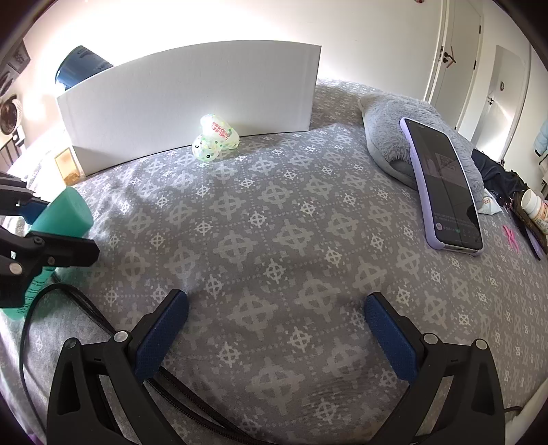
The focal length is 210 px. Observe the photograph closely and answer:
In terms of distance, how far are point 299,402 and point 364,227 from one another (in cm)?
13.6

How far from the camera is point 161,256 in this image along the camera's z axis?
5.51 inches

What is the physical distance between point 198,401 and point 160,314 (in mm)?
53

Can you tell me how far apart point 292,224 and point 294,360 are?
9.7cm

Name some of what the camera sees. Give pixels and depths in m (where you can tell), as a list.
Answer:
- grey plush cushion (386,137): 0.186 m
- lilac case (441,185)

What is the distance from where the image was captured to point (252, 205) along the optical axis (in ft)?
0.553

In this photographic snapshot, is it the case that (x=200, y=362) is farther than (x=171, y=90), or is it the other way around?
(x=171, y=90)

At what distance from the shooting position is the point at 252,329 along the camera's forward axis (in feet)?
0.382

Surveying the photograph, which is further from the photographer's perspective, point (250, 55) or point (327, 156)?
point (327, 156)

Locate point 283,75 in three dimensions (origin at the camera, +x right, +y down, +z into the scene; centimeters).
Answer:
(0.9, -16.1, 17.5)

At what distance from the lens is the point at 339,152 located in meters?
0.214

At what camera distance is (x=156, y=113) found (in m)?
0.171

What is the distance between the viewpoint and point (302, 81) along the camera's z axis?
0.600 ft

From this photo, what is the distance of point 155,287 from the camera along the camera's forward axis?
0.126 metres

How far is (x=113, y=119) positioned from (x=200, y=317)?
0.219 meters

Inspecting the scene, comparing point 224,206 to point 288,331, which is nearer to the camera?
point 288,331

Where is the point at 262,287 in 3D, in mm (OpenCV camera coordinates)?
(-8, 36, 132)

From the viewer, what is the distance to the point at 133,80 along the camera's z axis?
0.426ft
